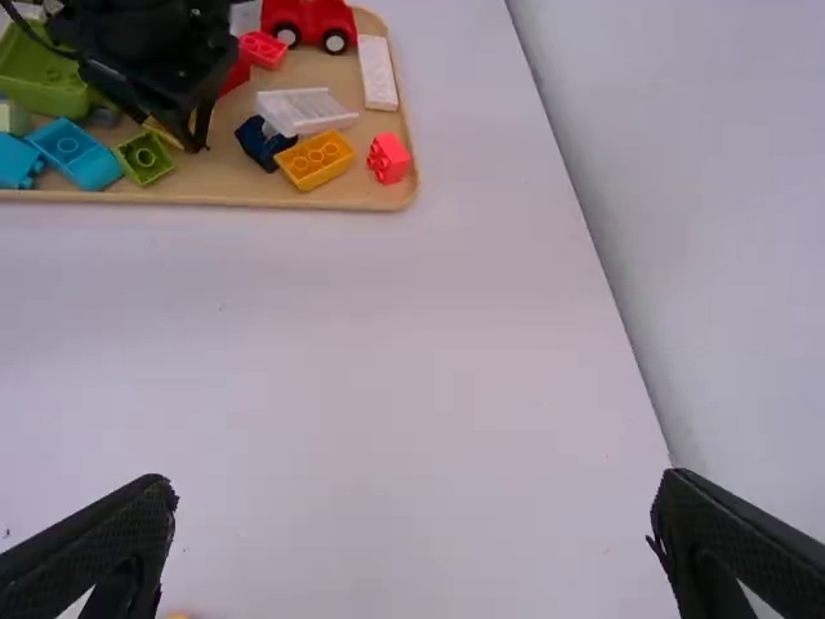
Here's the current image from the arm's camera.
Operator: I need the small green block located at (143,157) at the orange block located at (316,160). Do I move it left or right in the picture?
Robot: Right.
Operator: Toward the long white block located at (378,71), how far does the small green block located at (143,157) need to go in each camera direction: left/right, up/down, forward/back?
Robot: Right: 173 mm, up: 124 mm and forward: 119 mm.
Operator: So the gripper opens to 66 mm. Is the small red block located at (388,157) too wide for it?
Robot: No.
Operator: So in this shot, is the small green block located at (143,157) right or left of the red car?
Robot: Left.
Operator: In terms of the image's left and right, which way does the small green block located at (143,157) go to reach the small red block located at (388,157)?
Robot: Right.
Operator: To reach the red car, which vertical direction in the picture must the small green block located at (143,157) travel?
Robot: Up.
